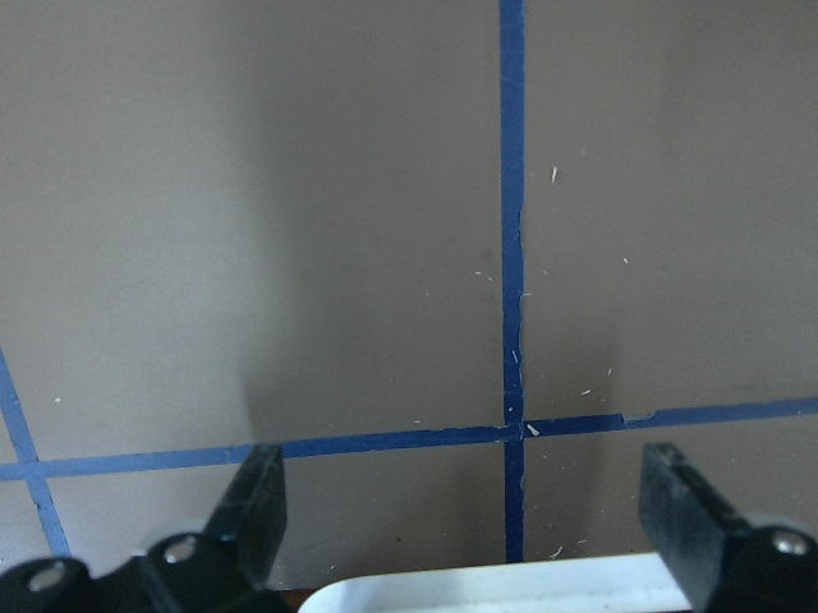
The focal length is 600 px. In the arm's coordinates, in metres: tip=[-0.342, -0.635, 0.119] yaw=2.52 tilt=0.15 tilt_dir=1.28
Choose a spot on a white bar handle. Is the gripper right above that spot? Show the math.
White bar handle: pixel (511, 589)
Going straight down, the gripper lands at: (436, 300)
Error right in the image: about 0.010 m
Error up in the image: about -0.025 m
Image right, in the arm's axes = (cos(yaw), sin(yaw)) = (cos(2.52), sin(2.52)) = (-0.813, 0.582)
Image up, in the arm's axes = (-sin(yaw), cos(yaw)) = (-0.582, -0.813)
Move = error right * image right + error up * image up = 0.010 * (-0.813, 0.582) + (-0.025) * (-0.582, -0.813) = (0.006, 0.026) m
Goal = tip + move = (-0.342, -0.635) + (0.006, 0.026) = (-0.336, -0.609) m
Length of the move = sqrt(0.006^2 + 0.026^2) = 0.027 m
Lined up (within 0.02 m)? 0.027 >= 0.02, so no
